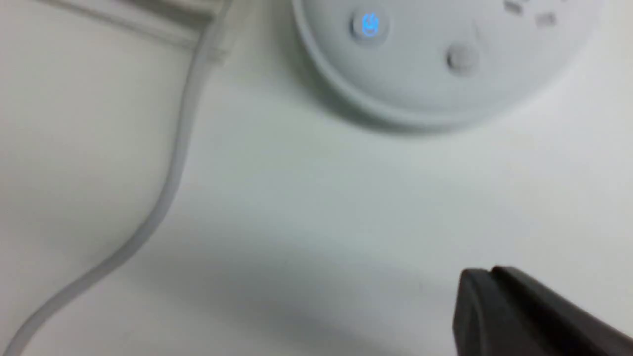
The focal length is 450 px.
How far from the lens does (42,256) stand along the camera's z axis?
9.81 inches

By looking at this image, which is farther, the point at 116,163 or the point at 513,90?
the point at 116,163

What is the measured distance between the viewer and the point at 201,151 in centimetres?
24.2

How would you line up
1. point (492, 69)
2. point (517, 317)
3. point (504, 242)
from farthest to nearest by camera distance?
point (504, 242), point (492, 69), point (517, 317)

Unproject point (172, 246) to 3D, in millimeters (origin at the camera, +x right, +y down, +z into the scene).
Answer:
(-78, 35, 244)

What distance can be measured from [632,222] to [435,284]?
10.6 centimetres

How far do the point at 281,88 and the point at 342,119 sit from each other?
0.037 metres

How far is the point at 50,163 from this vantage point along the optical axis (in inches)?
9.73

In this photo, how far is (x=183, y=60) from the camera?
0.786ft

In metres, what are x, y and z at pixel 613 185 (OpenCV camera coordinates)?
(0.153, 0.001, 0.231)

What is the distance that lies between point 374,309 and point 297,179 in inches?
3.17

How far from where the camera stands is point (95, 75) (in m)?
0.243

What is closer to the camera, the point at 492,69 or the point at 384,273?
the point at 492,69

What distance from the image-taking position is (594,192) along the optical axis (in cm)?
23.2

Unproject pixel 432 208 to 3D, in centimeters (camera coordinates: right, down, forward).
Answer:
(6.1, 1.4, 23.6)

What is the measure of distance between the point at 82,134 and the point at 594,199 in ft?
0.895

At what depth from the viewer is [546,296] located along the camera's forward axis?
102mm

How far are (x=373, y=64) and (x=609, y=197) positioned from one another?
141mm

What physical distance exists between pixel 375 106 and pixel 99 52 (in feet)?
0.499

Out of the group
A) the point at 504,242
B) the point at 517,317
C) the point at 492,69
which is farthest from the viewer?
the point at 504,242

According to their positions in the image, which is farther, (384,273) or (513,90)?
(384,273)

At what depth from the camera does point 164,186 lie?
24.4 centimetres

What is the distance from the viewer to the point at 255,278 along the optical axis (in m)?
0.242
